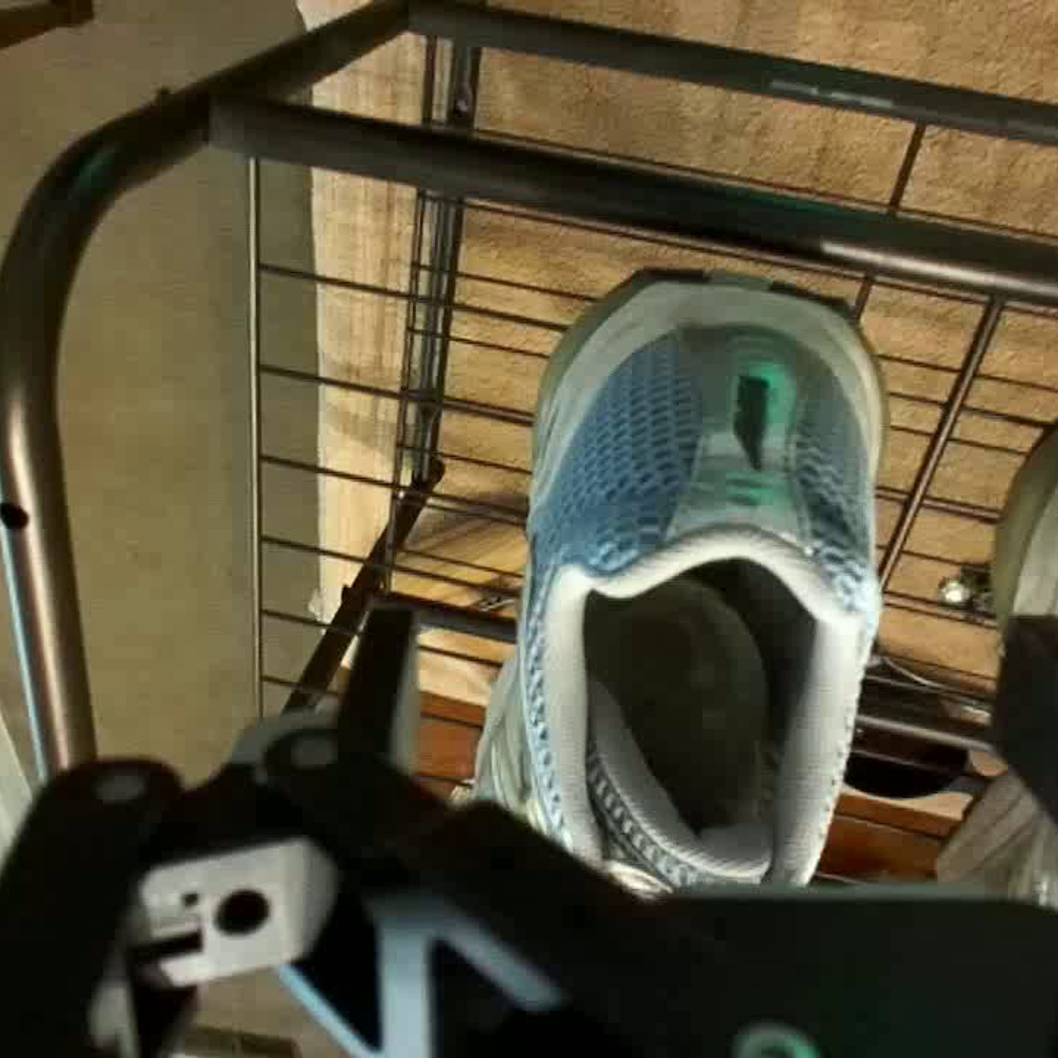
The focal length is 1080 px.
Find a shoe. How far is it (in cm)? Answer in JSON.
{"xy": [670, 717], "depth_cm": 27.7}
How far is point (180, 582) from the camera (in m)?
1.841
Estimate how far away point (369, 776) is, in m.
0.112
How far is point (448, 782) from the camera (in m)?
0.836
